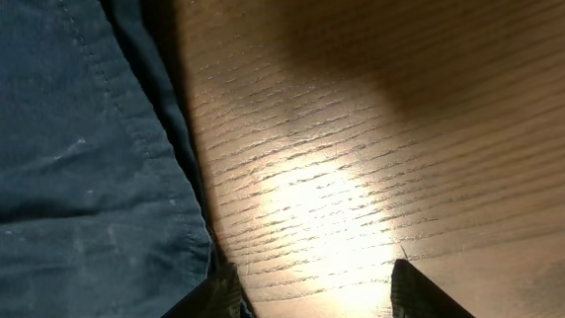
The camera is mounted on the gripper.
how far ahead along the gripper direction is the garment located at (106,240)
In cm, please.
Answer:
That'd be 6.1 cm.
Right or left: which way to slide the gripper toward the garment located at (106,240)?
Answer:
Pretty sure it's left.
